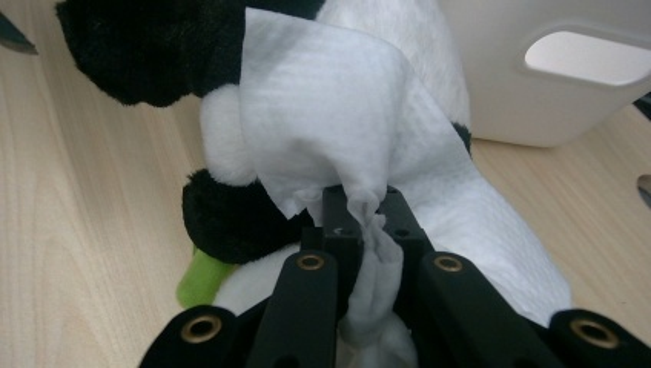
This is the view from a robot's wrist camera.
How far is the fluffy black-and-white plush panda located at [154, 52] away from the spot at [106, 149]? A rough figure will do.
Between the fluffy black-and-white plush panda located at [154, 52] and the spot at [106, 149], the distance is 12 cm.
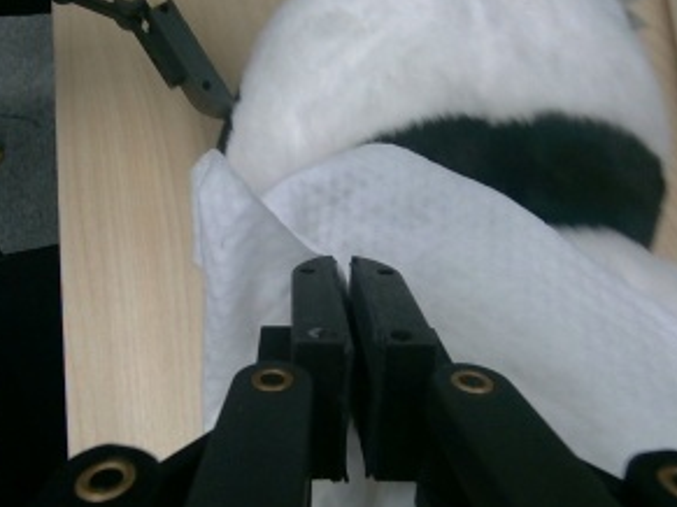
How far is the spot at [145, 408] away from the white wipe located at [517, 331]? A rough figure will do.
Between the spot at [145, 408] and the white wipe located at [517, 331], the distance is 15 cm.
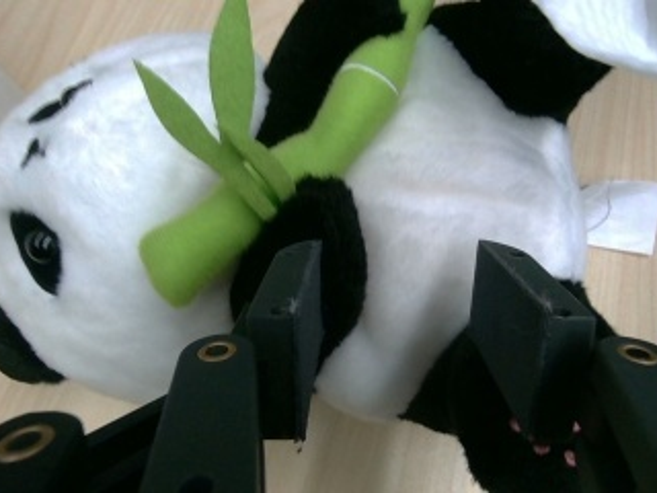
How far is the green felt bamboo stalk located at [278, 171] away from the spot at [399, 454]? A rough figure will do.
Between the green felt bamboo stalk located at [278, 171] and the spot at [399, 454], the distance is 14 cm.
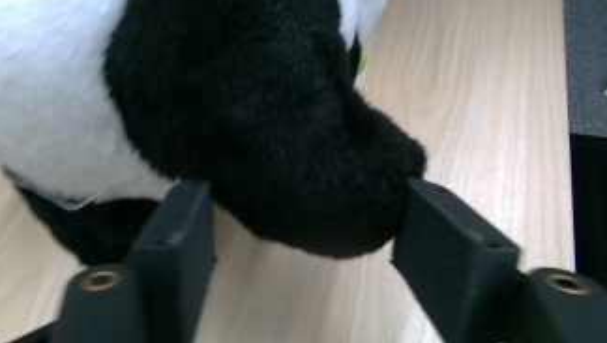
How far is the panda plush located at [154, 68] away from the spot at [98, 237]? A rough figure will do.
Between the panda plush located at [154, 68] and the spot at [98, 237], the distance is 7 cm.
